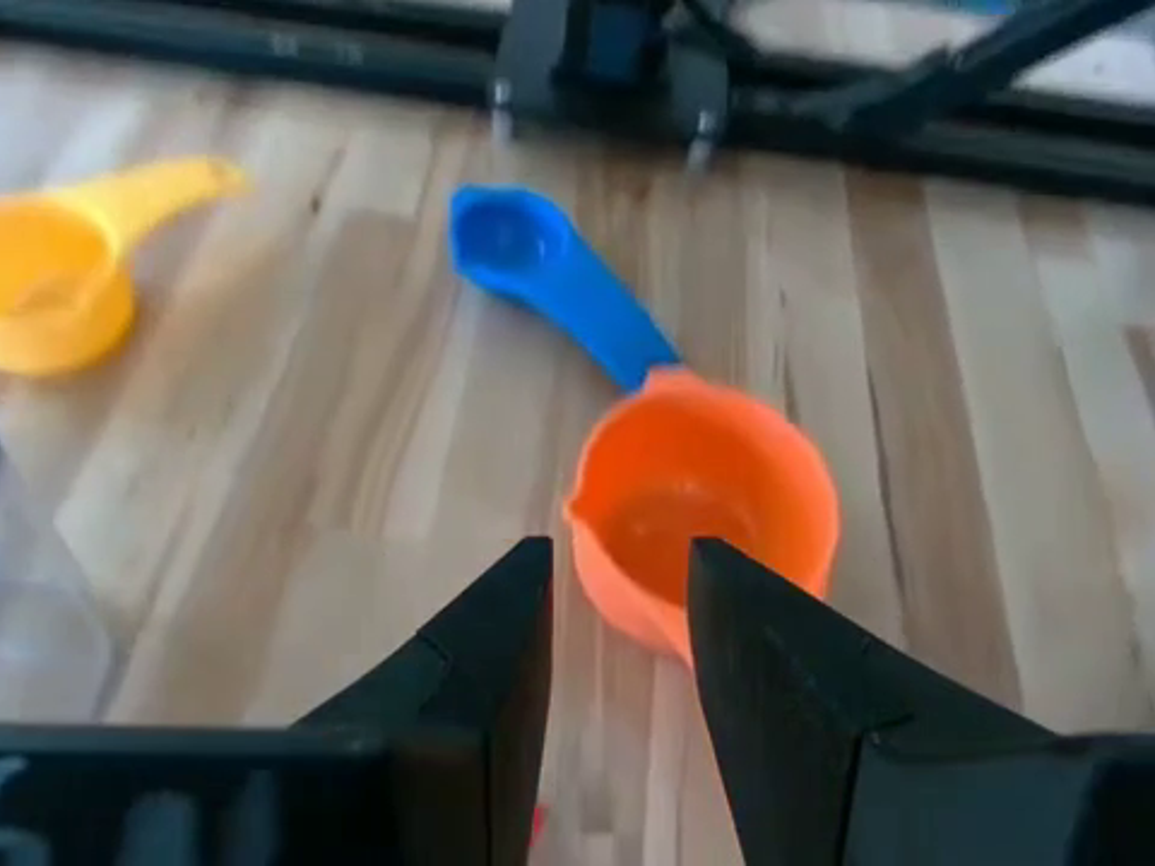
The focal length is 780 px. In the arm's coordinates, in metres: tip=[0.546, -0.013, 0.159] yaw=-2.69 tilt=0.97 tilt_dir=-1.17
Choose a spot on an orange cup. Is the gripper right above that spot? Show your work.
Orange cup: pixel (711, 515)
Going straight down, the gripper lands at: (559, 806)
Gap right in the image: about 0.059 m
Gap up in the image: about 0.103 m
Image right, in the arm's axes = (cos(yaw), sin(yaw)) = (cos(-2.69), sin(-2.69)) = (-0.900, -0.436)
Image up, in the arm's axes = (-sin(yaw), cos(yaw)) = (0.436, -0.900)
Move = gap right * image right + gap up * image up = 0.059 * (-0.900, -0.436) + 0.103 * (0.436, -0.900) = (-0.008, -0.118) m
New position = tip + move = (0.546, -0.013) + (-0.008, -0.118) = (0.538, -0.131) m
Length of the move = sqrt((-0.008)^2 + (-0.118)^2) = 0.118 m
Lined up (within 0.02 m)? 0.118 >= 0.02, so no
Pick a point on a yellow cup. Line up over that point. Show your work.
Yellow cup: pixel (27, 277)
Going straight down, the gripper lands at: (559, 806)
Gap right in the image: about -0.226 m
Gap up in the image: about 0.198 m
Image right, in the arm's axes = (cos(yaw), sin(yaw)) = (cos(-2.69), sin(-2.69)) = (-0.900, -0.436)
Image up, in the arm's axes = (-sin(yaw), cos(yaw)) = (0.436, -0.900)
Move = gap right * image right + gap up * image up = -0.226 * (-0.900, -0.436) + 0.198 * (0.436, -0.900) = (0.290, -0.080) m
New position = tip + move = (0.546, -0.013) + (0.290, -0.080) = (0.836, -0.093) m
Length of the move = sqrt(0.290^2 + (-0.080)^2) = 0.301 m
Lined up before moving (within 0.02 m)? 0.301 >= 0.02, so no
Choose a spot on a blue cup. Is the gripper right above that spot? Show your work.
Blue cup: pixel (554, 268)
Going straight down, the gripper lands at: (559, 806)
Gap right in the image: about -0.003 m
Gap up in the image: about 0.212 m
Image right, in the arm's axes = (cos(yaw), sin(yaw)) = (cos(-2.69), sin(-2.69)) = (-0.900, -0.436)
Image up, in the arm's axes = (-sin(yaw), cos(yaw)) = (0.436, -0.900)
Move = gap right * image right + gap up * image up = -0.003 * (-0.900, -0.436) + 0.212 * (0.436, -0.900) = (0.095, -0.189) m
New position = tip + move = (0.546, -0.013) + (0.095, -0.189) = (0.641, -0.202) m
Length of the move = sqrt(0.095^2 + (-0.189)^2) = 0.212 m
Lined up (within 0.02 m)? 0.212 >= 0.02, so no
